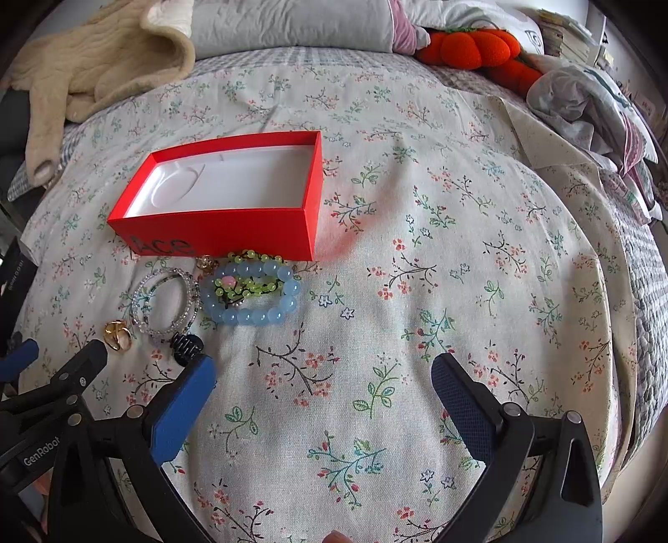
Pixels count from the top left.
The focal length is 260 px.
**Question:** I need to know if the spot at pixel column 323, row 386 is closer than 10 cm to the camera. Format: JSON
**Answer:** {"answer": false}

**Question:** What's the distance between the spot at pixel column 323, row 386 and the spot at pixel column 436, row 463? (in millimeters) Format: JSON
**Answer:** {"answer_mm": 95}

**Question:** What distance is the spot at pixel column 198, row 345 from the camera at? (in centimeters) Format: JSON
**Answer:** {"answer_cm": 16.6}

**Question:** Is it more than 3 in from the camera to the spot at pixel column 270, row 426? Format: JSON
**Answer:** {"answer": true}

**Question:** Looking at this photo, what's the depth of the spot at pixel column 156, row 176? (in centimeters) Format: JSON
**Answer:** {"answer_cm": 20.6}

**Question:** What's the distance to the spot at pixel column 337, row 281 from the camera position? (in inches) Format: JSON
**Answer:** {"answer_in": 7.4}

